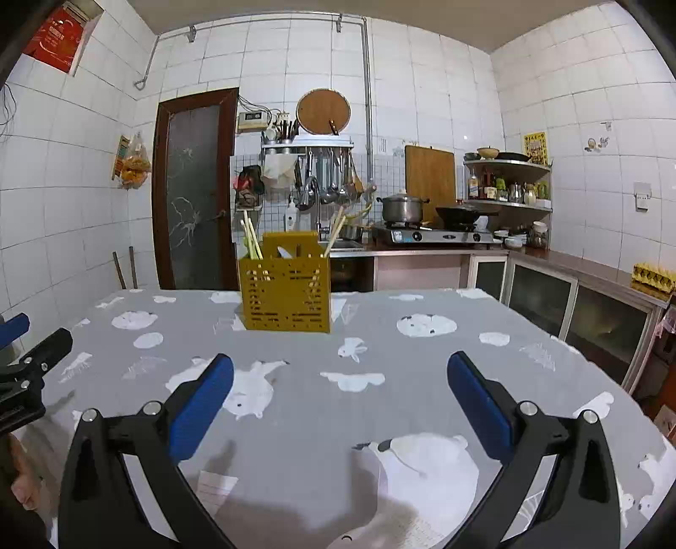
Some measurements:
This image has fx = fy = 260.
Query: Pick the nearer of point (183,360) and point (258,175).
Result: point (183,360)
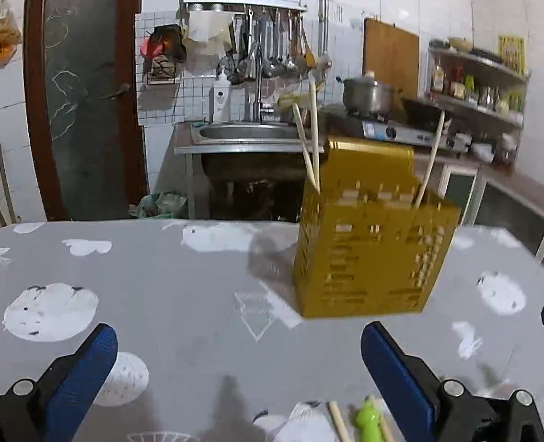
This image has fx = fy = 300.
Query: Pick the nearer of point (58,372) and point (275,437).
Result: point (58,372)
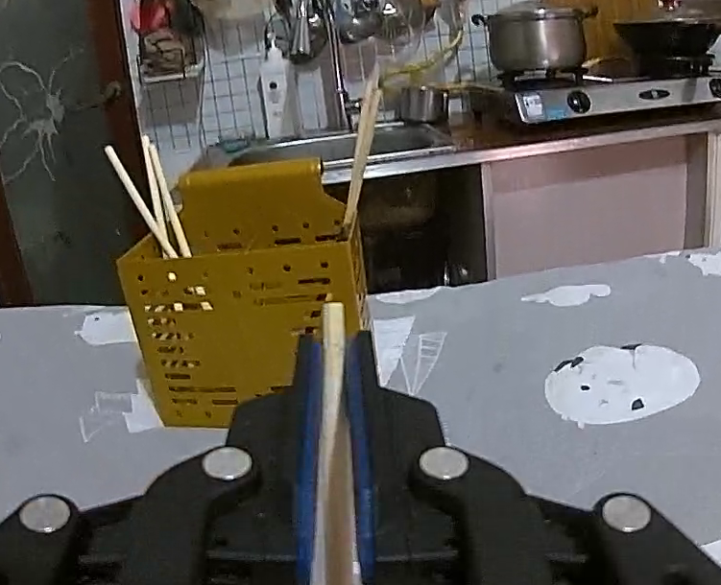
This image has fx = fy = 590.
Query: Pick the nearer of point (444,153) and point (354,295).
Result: point (354,295)
